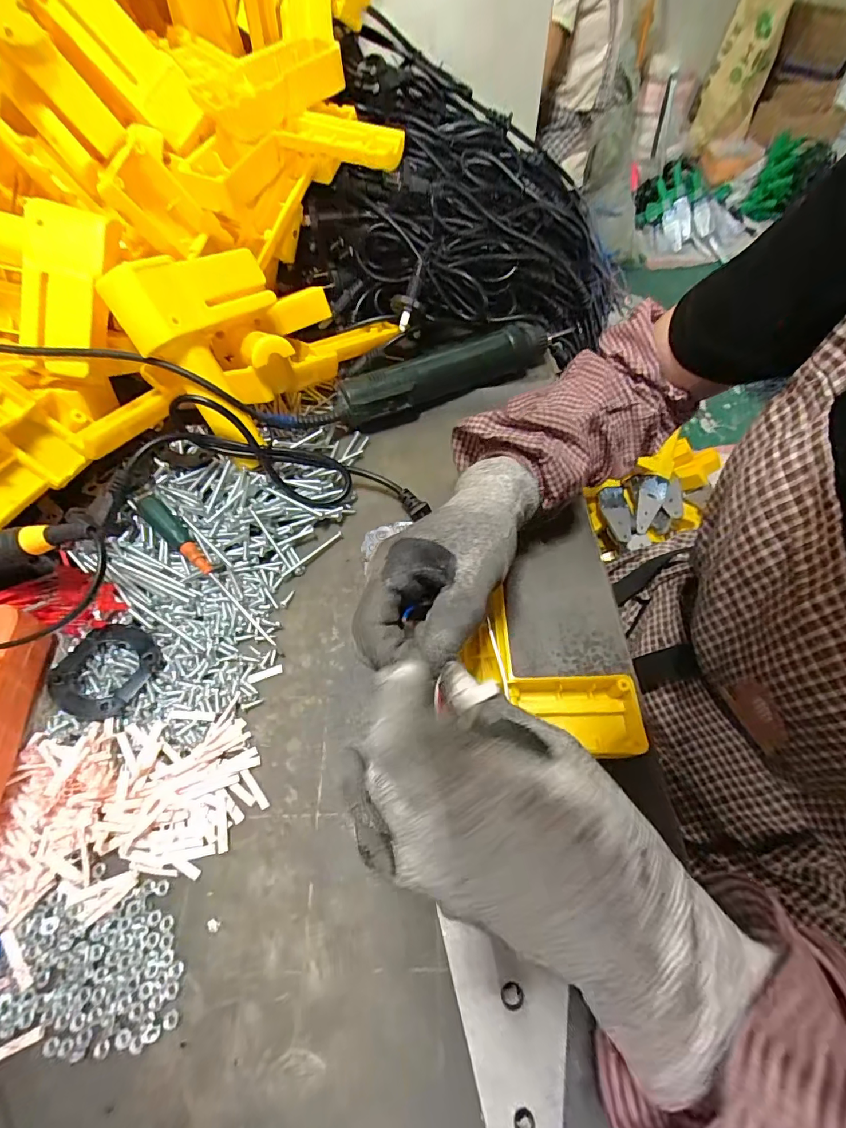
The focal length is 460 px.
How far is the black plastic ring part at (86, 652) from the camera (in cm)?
28.5
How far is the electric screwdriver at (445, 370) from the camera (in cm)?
43.8
